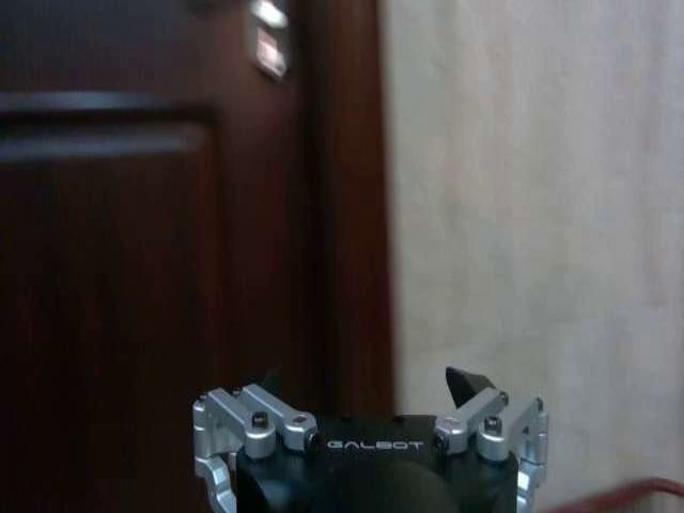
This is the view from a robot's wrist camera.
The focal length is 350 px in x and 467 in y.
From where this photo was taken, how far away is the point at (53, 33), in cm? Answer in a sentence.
The z-distance from the camera to the point at (53, 33) is 40.8 cm.
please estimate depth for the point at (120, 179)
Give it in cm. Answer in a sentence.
Seen from the camera, the point at (120, 179) lies at a depth of 43.5 cm.
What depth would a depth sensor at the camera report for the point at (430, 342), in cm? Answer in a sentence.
From the viewpoint of this photo, the point at (430, 342) is 44.1 cm away.
